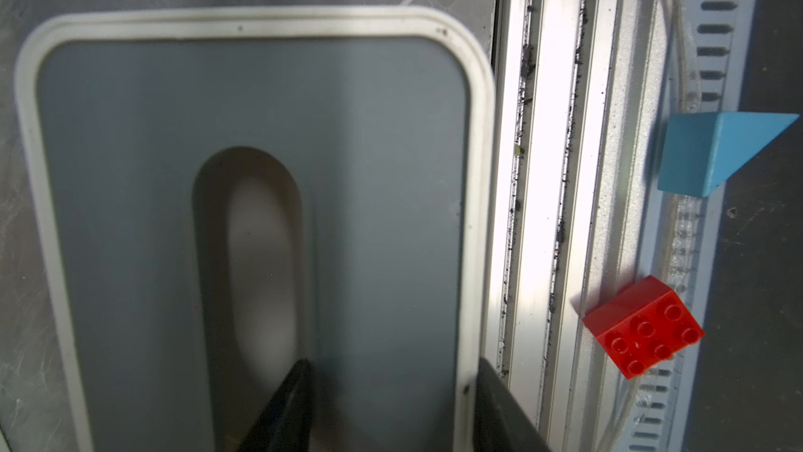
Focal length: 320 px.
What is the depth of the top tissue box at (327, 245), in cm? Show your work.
Physical span: about 11.4 cm
Edges: (41, 245), (485, 245)
Span in pixels = 485 - 41 = 444 px
Depth = focal length * physical span / span in pixels = 320 * 11.4 / 444 = 8.2 cm
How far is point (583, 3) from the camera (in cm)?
17.8
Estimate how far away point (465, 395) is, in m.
0.079
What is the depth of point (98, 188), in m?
0.081
